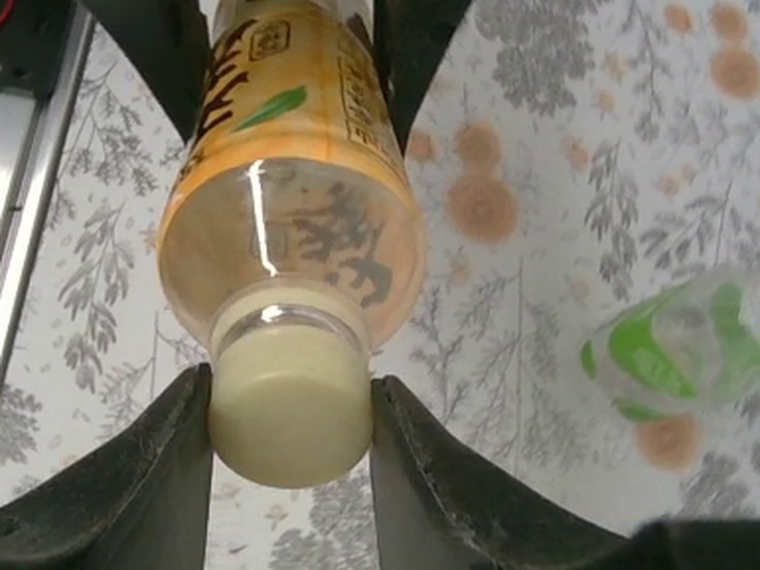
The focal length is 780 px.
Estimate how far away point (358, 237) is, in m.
0.162
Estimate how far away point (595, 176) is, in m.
0.498
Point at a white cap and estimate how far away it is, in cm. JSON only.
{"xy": [291, 401], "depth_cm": 13.5}
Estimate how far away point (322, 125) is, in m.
0.165
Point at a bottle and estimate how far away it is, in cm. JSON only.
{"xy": [291, 235], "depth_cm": 15.8}
